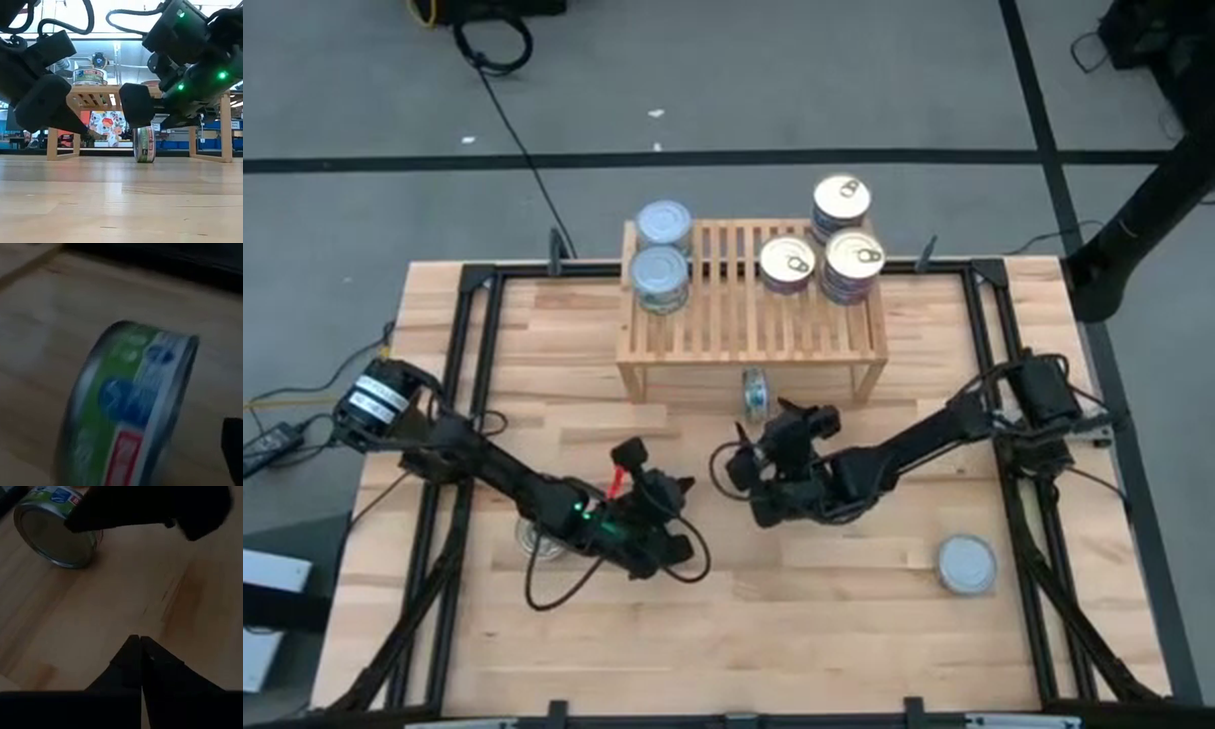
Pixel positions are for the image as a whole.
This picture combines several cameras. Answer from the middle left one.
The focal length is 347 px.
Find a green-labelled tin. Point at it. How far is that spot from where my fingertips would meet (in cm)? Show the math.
Where the fingertips would meet: pixel (110, 427), depth ≈ 10.9 cm
Green-labelled tin: pixel (123, 422), depth ≈ 11.6 cm
Forward = object depth - fingertip depth = 11.6 - 10.9 = 0.7 cm
Right of the fingertips ≈ 0.5 cm
Down from the fingertips ≈ 0.0 cm
Straight-line distance = √(forward² + right² + down²) = √(0.7² + 0.5² + 0.0²) = 0.9 cm
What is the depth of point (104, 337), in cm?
13.5
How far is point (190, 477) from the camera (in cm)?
18.0
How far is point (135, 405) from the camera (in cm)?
11.6
